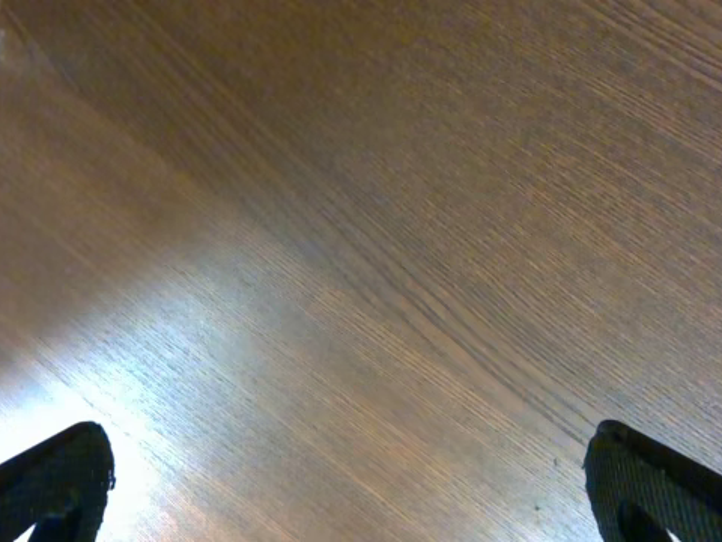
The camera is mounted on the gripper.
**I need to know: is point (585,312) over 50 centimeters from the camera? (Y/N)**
N

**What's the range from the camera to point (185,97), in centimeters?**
Around 27.9 centimeters.

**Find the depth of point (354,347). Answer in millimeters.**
About 280 millimeters from the camera.

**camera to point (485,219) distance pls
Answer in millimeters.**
Somewhere near 241 millimeters.

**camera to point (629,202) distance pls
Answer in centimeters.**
That's 22.0 centimeters.

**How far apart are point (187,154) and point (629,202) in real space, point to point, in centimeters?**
Just about 23.6 centimeters.

